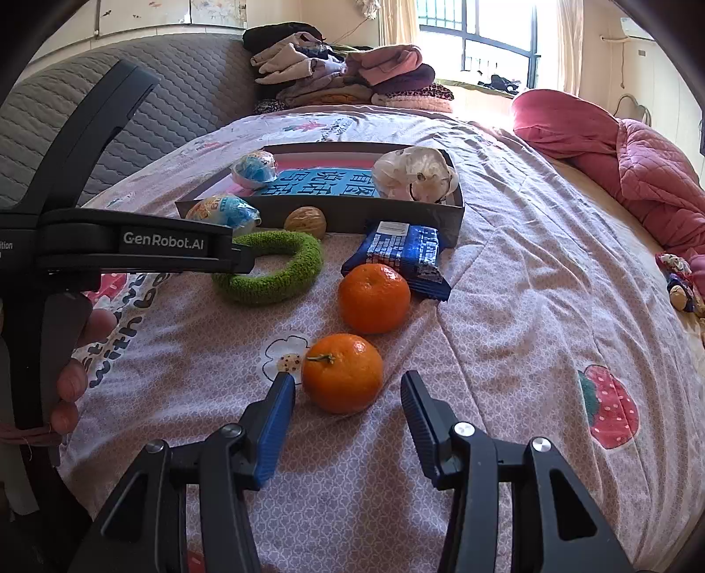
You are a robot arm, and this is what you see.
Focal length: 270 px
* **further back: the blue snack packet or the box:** The box
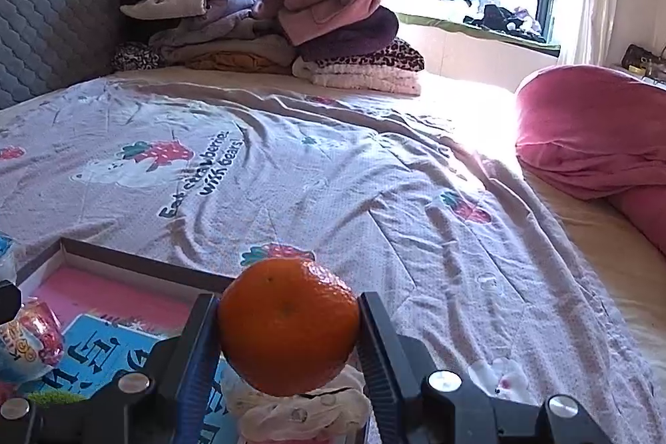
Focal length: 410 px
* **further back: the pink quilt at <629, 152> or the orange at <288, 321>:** The pink quilt
